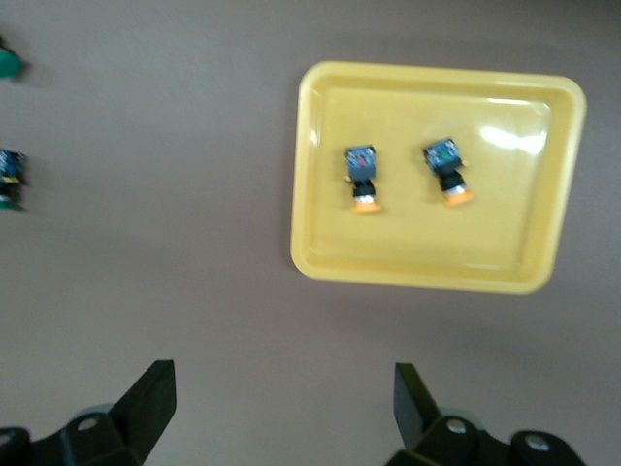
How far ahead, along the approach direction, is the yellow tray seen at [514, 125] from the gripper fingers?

It's 32.1 centimetres.

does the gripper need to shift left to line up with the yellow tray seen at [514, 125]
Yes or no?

no

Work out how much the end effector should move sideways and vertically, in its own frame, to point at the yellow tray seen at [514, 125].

Move the gripper 26.6 centimetres to the right and 16.0 centimetres up.

